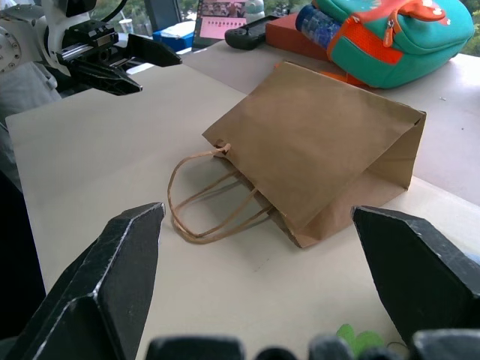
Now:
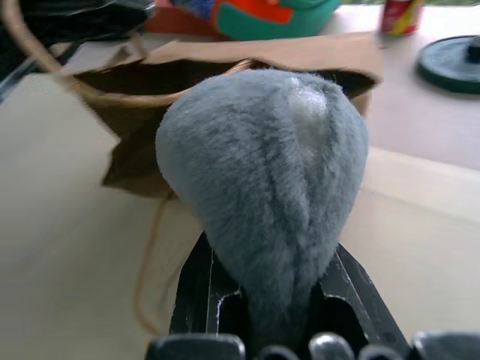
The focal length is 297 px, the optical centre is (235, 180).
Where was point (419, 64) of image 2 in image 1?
out of view
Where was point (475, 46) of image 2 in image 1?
out of view
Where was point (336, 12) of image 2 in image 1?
[451, 60]
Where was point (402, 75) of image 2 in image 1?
out of view
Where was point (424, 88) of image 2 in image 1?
out of view
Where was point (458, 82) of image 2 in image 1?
out of view
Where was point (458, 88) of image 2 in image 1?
out of view
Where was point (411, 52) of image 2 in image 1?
out of view
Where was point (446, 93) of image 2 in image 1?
out of view
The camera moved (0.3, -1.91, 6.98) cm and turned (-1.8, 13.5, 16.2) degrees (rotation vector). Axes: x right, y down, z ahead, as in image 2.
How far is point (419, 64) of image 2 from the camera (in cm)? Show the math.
Match in image 1: out of view, so can't triangulate
Depth: about 33.8 cm
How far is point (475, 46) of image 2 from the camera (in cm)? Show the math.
Match in image 1: out of view, so can't triangulate
Depth: about 32.0 cm
